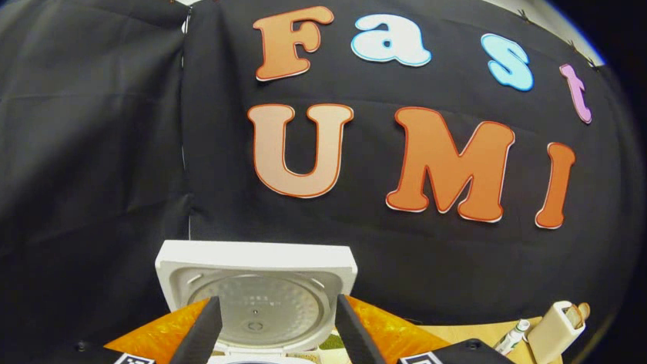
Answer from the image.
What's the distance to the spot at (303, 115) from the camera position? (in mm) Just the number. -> 695
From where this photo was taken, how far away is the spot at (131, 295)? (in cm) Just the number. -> 51.4
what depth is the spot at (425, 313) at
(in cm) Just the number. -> 61.4
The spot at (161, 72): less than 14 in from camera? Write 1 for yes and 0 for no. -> 0
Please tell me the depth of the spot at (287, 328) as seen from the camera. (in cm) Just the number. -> 28.3
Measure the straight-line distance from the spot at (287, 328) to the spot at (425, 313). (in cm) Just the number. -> 54.6
